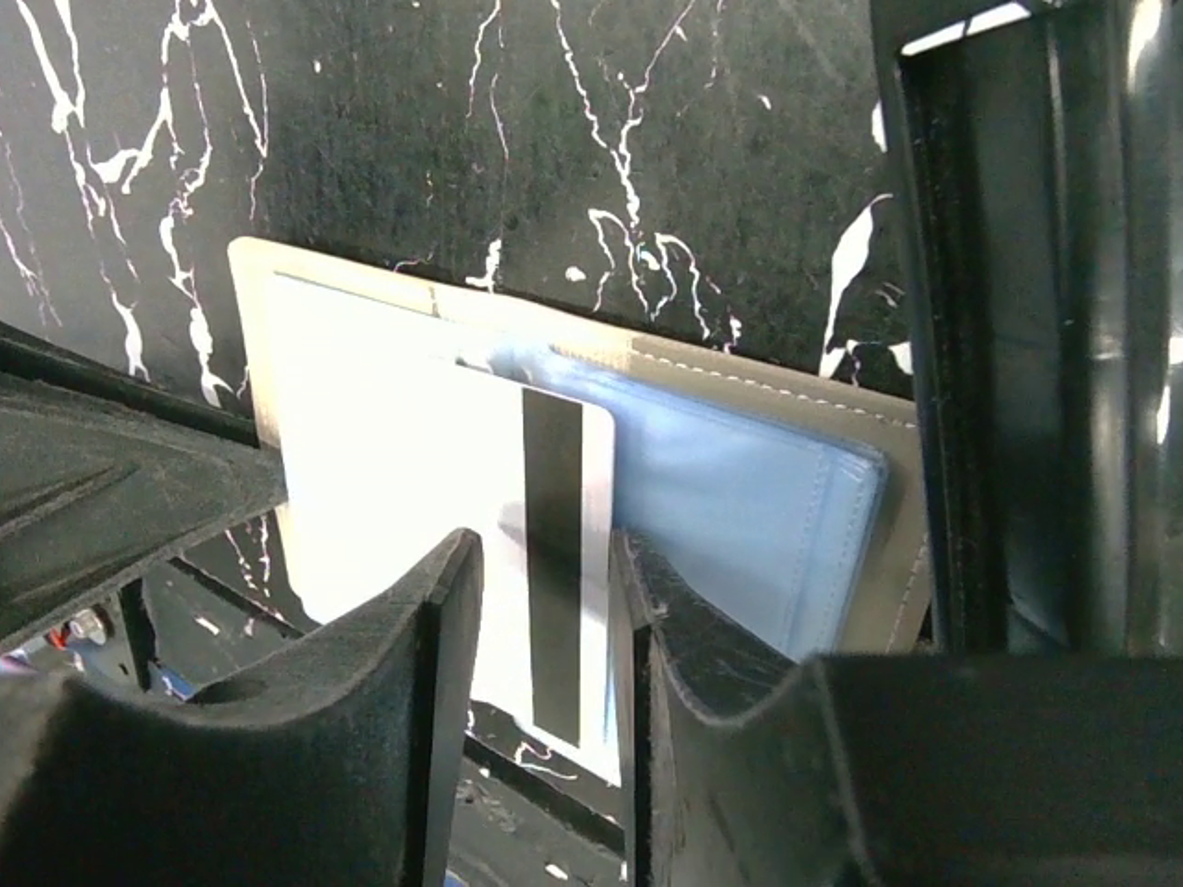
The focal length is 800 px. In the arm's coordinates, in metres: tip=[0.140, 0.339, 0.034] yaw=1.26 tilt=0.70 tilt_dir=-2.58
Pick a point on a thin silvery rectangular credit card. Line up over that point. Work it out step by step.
Thin silvery rectangular credit card: at (433, 448)
Where the gripper would land: (565, 527)
Gap right in the image ~ -0.033 m
Gap up in the image ~ 0.008 m
Image right, in the arm's axes = (cos(yaw), sin(yaw)) = (cos(1.26), sin(1.26)) = (0.306, 0.952)
Image up, in the arm's axes = (-sin(yaw), cos(yaw)) = (-0.952, 0.306)
Move = gap right * image right + gap up * image up = -0.033 * (0.306, 0.952) + 0.008 * (-0.952, 0.306) = (-0.018, -0.029) m
Goal = tip + move = (0.140, 0.339) + (-0.018, -0.029) = (0.122, 0.310) m
Distance to move = sqrt((-0.018)**2 + (-0.029)**2) = 0.034 m
Lined up to begin with (within 0.02 m)? 0.034 >= 0.02, so no
